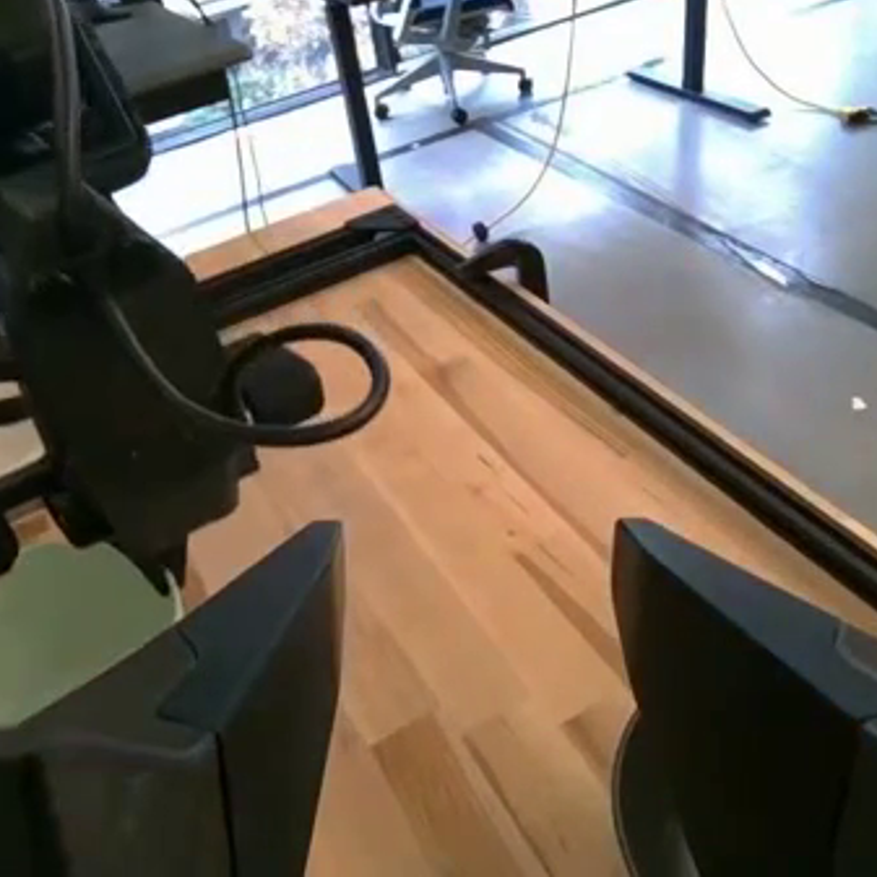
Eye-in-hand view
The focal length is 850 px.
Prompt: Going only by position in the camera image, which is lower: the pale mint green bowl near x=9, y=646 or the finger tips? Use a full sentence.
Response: In the camera image, the pale mint green bowl near x=9, y=646 appears lower than the finger tips.

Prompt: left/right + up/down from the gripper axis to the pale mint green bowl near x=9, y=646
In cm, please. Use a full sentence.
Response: The alignment correction needed for the pale mint green bowl near x=9, y=646 in the gripper's frame is 22.8cm left and 22.5cm down.

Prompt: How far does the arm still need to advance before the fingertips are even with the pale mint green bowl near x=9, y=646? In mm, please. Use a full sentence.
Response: Ignoring sideways offset, the pale mint green bowl near x=9, y=646 is ahead of the fingertips along the gripper's axis by 288mm.

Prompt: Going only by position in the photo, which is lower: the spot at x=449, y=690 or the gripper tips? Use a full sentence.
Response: The spot at x=449, y=690 is lower in the photo.

